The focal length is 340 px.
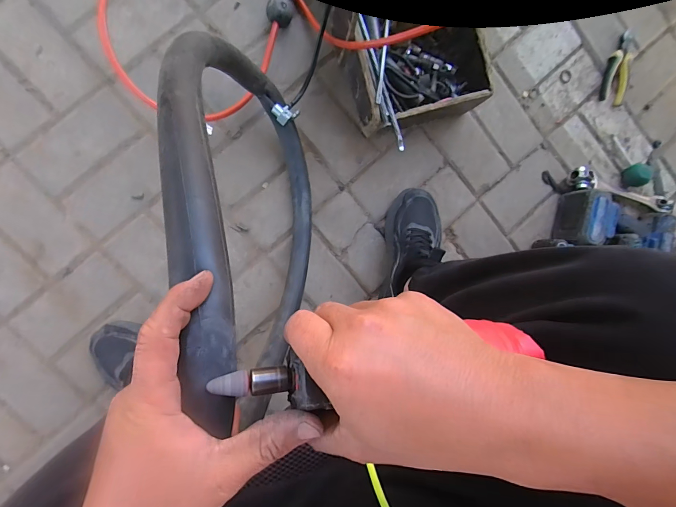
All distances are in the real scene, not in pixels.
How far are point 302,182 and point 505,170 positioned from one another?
1.359 ft

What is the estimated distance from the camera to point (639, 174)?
2.262 ft

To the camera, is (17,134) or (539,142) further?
(539,142)

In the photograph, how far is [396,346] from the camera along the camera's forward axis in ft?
0.537

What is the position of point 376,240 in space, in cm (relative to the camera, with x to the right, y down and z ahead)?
(7.5, -2.6, 67.3)

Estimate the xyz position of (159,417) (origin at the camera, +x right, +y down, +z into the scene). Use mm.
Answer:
(-89, 81, 171)

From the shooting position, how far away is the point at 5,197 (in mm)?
576

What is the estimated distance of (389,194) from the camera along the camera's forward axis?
0.677m

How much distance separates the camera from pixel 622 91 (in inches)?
28.06

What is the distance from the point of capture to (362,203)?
67.3 centimetres

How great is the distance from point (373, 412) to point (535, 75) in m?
0.790

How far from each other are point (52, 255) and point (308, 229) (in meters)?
0.438

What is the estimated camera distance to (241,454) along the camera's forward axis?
6.96 inches

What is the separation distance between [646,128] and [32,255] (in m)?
1.208

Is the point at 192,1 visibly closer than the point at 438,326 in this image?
No

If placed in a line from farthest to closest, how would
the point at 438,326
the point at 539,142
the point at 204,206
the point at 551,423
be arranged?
the point at 539,142
the point at 204,206
the point at 438,326
the point at 551,423

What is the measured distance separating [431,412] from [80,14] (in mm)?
792

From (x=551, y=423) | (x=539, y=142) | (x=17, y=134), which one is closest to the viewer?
(x=551, y=423)

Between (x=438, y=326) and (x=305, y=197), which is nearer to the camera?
(x=438, y=326)

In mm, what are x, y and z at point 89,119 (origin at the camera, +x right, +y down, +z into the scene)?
(-424, -229, 588)

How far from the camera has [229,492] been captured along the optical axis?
0.566 ft

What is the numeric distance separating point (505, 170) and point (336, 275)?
15.82 inches

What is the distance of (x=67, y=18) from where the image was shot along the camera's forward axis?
22.75 inches
